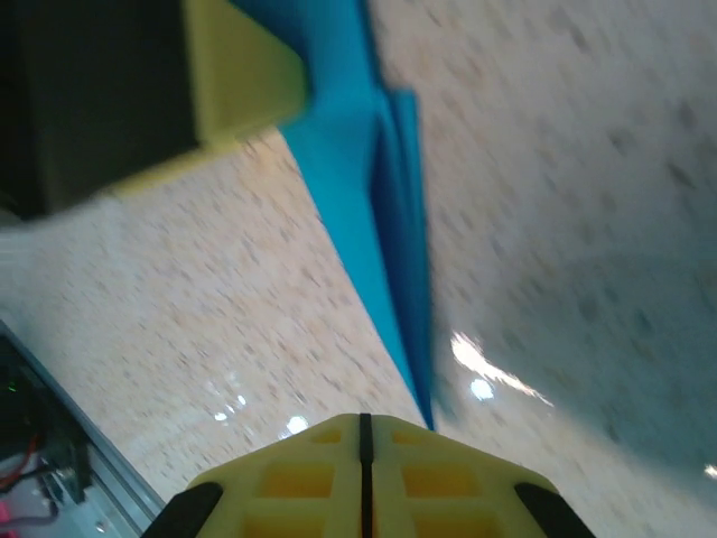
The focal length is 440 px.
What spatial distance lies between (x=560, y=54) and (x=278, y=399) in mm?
141

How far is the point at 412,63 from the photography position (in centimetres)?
10.6

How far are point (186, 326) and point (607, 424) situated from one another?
0.170 m

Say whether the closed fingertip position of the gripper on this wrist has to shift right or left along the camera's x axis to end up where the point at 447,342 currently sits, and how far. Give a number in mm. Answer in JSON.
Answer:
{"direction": "right", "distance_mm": 22}

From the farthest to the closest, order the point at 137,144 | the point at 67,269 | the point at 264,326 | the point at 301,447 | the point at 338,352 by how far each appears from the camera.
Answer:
the point at 67,269, the point at 264,326, the point at 338,352, the point at 137,144, the point at 301,447

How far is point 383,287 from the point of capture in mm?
121

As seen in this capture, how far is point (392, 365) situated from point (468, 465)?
0.202 ft

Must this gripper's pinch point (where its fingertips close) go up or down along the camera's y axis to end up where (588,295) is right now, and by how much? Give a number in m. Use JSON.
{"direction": "up", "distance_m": 0.030}

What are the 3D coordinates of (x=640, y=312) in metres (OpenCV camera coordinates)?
(0.055, 0.008, 0.086)

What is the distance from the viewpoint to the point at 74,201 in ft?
0.306

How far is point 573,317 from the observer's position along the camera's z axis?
9.4 cm

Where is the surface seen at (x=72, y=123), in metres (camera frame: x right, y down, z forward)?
(-0.059, -0.031, 0.090)

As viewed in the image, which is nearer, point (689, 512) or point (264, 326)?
point (689, 512)

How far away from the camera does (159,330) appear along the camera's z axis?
217 mm

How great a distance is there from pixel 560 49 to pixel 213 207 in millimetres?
129

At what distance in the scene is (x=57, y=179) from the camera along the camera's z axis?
0.091 m

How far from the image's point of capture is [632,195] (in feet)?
0.272

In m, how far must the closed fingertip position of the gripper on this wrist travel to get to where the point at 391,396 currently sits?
0.039

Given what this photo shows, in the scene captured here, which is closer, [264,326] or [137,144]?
[137,144]

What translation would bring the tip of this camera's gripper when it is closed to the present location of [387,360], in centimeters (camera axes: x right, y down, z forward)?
(0.7, -0.9, 3.7)

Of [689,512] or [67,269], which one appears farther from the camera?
[67,269]

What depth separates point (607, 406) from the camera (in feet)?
0.306

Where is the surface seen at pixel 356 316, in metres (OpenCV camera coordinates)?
(-0.001, 0.013, 0.133)

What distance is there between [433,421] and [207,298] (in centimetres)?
10.9

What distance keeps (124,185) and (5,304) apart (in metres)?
0.424

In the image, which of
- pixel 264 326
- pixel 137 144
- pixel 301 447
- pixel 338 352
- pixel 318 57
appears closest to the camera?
pixel 301 447

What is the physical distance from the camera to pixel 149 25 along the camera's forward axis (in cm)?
8.9
